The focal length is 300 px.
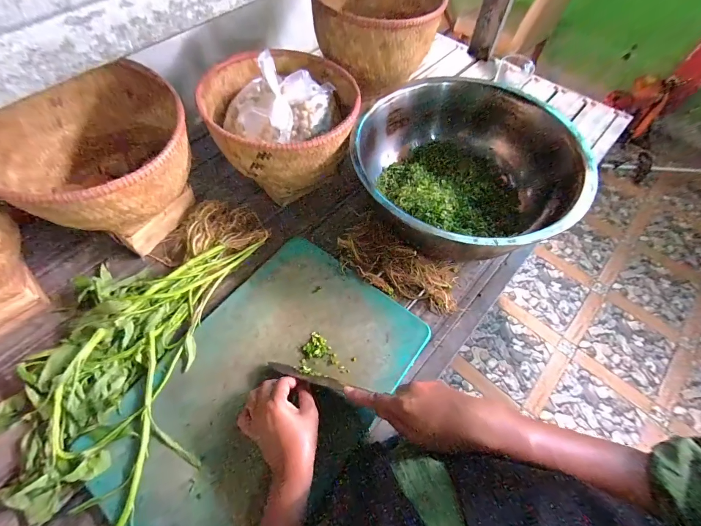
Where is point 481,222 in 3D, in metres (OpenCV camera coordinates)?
(0.244, -0.076, 0.559)

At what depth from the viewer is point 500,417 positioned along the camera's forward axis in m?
0.316

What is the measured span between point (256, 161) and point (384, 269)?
0.273 m

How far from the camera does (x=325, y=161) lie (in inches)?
20.12

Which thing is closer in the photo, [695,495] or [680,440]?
[695,495]

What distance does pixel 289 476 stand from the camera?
0.349 meters

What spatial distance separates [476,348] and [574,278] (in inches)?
27.96

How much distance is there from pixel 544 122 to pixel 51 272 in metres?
0.929

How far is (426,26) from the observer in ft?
1.768

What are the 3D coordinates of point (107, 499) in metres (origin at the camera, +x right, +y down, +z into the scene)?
(-0.300, 0.293, 0.373)

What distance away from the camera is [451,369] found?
52.09 inches

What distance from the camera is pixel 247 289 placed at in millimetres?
512

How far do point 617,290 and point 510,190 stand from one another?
149.9 centimetres

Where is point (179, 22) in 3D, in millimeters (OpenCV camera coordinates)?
(-90, -127, 158)

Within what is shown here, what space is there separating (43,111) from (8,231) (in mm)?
210

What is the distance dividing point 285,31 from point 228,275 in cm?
68.2

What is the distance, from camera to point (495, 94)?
1.962ft

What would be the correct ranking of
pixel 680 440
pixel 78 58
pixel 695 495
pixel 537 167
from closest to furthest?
pixel 78 58 < pixel 695 495 < pixel 680 440 < pixel 537 167

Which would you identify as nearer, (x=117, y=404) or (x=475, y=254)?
(x=117, y=404)

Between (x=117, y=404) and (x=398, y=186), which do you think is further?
(x=398, y=186)

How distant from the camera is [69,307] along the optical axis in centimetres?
52.8

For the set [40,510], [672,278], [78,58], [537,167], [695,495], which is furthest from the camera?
[672,278]

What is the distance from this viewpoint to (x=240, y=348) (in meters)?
0.466
